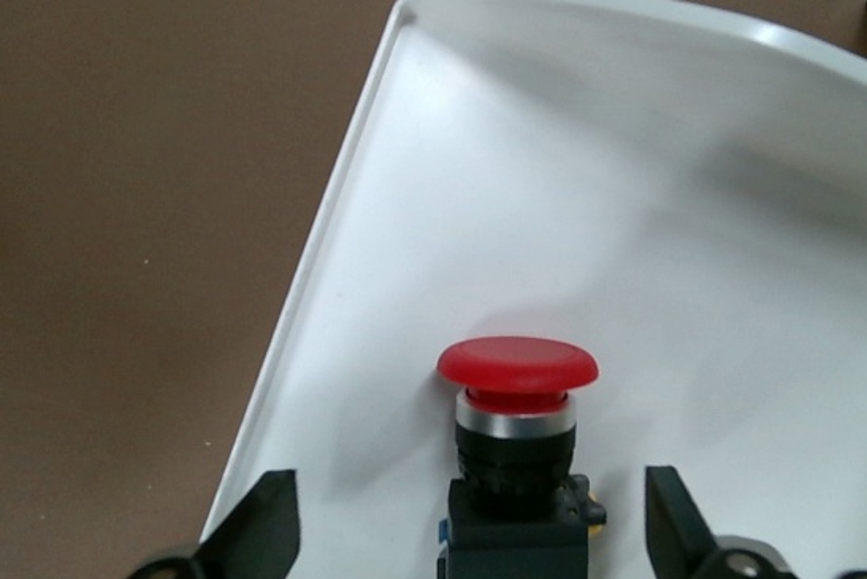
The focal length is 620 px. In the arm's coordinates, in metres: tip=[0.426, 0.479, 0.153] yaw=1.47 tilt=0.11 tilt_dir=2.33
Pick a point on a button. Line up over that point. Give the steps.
Button: pixel (515, 432)
Going straight down, the gripper lands at: (470, 479)
Error right in the image ≈ 0.010 m
Error up in the image ≈ 0.019 m
Image right, in the arm's axes = (cos(yaw), sin(yaw)) = (cos(1.47), sin(1.47)) = (0.101, 0.995)
Image up, in the arm's axes = (-sin(yaw), cos(yaw)) = (-0.995, 0.101)
Move = error right * image right + error up * image up = 0.010 * (0.101, 0.995) + 0.019 * (-0.995, 0.101) = (-0.018, 0.012) m
New position = tip + move = (0.426, 0.479) + (-0.018, 0.012) = (0.408, 0.491) m
Distance to move = sqrt((-0.018)^2 + 0.012^2) = 0.022 m
Lined up before the move (within 0.02 m)? 0.022 >= 0.02, so no
